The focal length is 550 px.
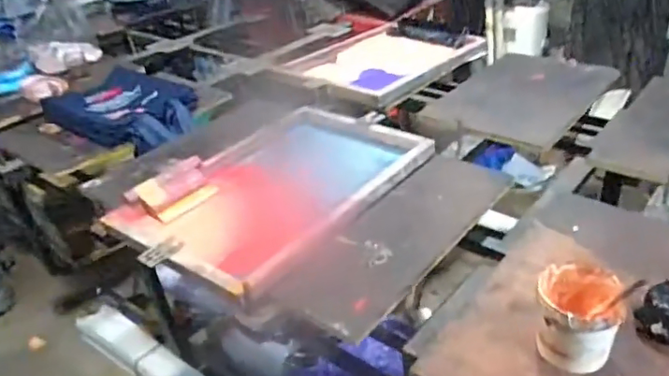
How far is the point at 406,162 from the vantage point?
133.0cm

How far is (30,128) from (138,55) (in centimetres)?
101.0

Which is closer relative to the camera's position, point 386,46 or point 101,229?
point 101,229

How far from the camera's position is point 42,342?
2.281m

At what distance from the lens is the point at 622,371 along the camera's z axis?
775 mm

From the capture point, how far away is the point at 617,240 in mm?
1043

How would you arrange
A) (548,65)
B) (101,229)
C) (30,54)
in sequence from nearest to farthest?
(101,229) → (548,65) → (30,54)

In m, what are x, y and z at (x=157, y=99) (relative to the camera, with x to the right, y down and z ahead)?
(-0.555, -0.279, 1.809)

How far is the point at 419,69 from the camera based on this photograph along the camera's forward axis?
2120 millimetres

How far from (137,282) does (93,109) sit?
0.856 m

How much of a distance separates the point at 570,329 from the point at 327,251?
1.734 feet

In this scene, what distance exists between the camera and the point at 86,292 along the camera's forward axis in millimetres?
2504

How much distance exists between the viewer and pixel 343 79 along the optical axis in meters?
2.033

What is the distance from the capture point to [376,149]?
1397 mm

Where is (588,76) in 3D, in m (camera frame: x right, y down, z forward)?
(0.867, -0.383, 1.808)

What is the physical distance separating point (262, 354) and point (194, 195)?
0.680 m

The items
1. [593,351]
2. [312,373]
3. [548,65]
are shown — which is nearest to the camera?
[593,351]

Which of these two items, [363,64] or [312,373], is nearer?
[312,373]

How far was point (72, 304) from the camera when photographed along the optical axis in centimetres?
246.2

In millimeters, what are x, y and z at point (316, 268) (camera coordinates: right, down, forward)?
(-34, 163, 1098)

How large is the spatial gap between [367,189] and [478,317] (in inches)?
17.91

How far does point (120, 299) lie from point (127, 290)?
57mm

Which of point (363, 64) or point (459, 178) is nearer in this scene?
point (459, 178)
